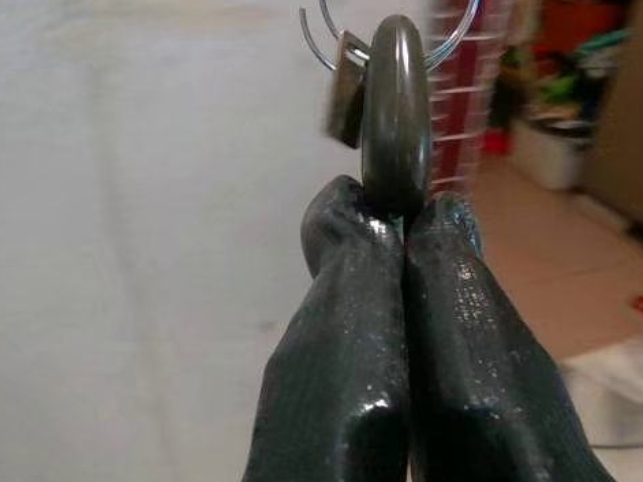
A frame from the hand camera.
- How far away from the viewer does the spot at (526, 342) sit? Use mm.
- Close to 62 mm.
- How far away from the viewer does the spot at (198, 354) sit? Use mm.
- Close to 632 mm.
- How far away from the viewer does the spot at (358, 82) sit? Use mm.
- Close to 105 mm.
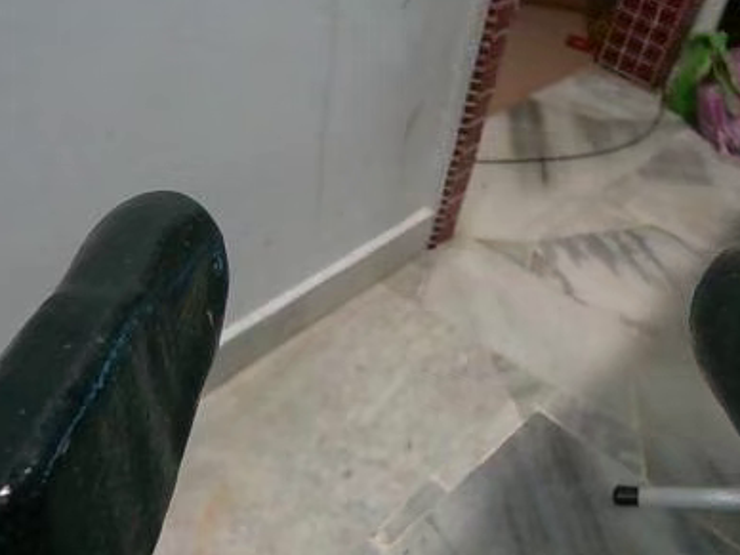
- How far away from the viewer does the spot at (550, 470) sit? Use mm.
- Close to 1014 mm.
- How far away from the viewer does the spot at (61, 386) sit? Use mm.
- Close to 65 mm.
- How far away from the viewer does the spot at (412, 359) sit? Use mm.
- Close to 1117 mm.
